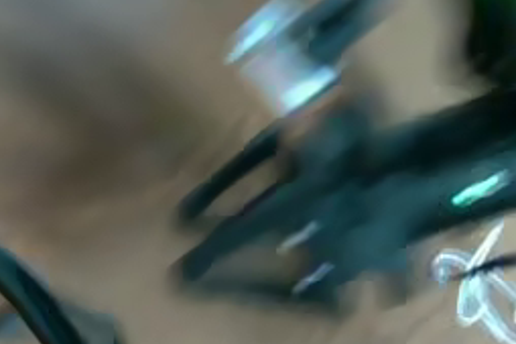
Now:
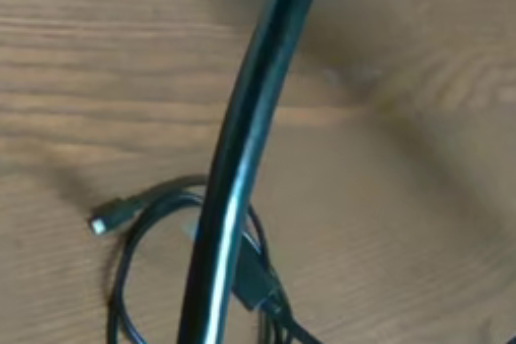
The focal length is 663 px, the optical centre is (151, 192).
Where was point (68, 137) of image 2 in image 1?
out of view
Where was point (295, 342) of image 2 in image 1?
out of view
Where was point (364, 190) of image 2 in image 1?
hidden
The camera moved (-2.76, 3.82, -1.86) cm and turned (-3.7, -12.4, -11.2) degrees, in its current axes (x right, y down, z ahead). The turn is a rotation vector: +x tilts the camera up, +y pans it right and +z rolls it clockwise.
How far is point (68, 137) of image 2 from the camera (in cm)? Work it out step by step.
Match in image 1: out of view, so can't triangulate
Depth ≈ 36.8 cm
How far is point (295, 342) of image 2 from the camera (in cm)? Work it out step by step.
Match in image 1: out of view, so can't triangulate
Depth ≈ 41.1 cm
